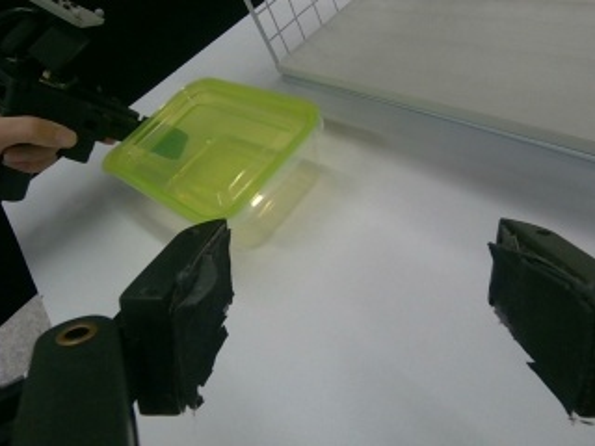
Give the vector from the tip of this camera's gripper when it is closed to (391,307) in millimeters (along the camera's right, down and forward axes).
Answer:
(33, 36, 99)

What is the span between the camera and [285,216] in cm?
28.3

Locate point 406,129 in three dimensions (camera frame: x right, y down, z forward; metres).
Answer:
(0.079, -0.068, 0.287)

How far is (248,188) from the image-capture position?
0.834ft

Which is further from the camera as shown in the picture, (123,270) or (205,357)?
(123,270)

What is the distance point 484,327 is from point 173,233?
9.16 inches

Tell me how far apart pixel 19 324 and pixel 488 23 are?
1.576 m

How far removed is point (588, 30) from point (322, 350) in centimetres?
26.9

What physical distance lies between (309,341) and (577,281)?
16.4 centimetres

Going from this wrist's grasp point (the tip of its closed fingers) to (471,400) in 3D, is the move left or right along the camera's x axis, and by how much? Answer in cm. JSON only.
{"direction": "right", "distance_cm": 5.8}

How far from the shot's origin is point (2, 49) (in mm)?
288

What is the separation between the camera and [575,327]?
6.9 centimetres

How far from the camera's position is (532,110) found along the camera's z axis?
23.4 centimetres

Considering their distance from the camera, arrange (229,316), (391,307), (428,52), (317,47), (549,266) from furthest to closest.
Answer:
(317,47) > (428,52) > (229,316) > (391,307) > (549,266)

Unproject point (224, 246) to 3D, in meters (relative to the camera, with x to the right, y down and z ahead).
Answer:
(-0.017, 0.005, 0.095)

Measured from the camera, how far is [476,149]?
250mm

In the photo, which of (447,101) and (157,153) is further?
(157,153)

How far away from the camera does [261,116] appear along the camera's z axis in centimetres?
29.6

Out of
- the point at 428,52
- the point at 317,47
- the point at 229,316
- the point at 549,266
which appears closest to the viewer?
the point at 549,266

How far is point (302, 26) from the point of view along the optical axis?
45.0 centimetres

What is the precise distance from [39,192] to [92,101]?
0.179m

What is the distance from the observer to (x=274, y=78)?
40.5 centimetres

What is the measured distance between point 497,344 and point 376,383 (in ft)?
0.193

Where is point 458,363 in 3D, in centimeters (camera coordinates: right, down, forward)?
(7.4, 6.5, 18.0)

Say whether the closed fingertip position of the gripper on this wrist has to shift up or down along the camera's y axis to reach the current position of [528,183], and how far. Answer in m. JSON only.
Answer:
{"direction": "up", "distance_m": 0.031}

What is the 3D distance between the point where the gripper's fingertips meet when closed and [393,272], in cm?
11.9

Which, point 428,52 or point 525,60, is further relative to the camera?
point 428,52
